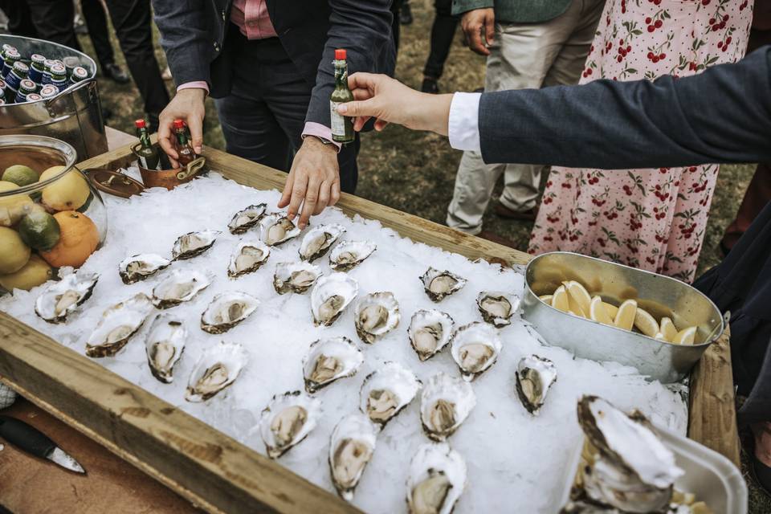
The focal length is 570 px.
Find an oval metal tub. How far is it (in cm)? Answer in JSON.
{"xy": [615, 293], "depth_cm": 70.9}
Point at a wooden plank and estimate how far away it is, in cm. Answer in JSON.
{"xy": [714, 401], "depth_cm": 61.6}
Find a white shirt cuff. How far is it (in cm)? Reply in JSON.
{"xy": [465, 122], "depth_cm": 68.8}
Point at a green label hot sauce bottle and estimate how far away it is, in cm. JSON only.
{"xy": [340, 98], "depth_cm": 84.0}
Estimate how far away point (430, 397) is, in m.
0.61
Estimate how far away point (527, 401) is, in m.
0.60
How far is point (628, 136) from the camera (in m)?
0.63
